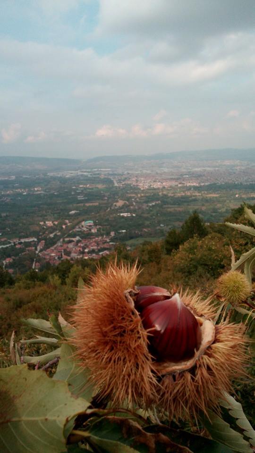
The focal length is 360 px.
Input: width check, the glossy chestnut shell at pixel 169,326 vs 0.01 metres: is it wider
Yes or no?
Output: Yes
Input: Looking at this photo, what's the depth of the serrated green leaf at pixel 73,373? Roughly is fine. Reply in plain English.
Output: I'd estimate 0.17 metres.
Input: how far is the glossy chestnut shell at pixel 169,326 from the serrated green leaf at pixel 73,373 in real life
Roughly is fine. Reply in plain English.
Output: It's about 0.05 metres.
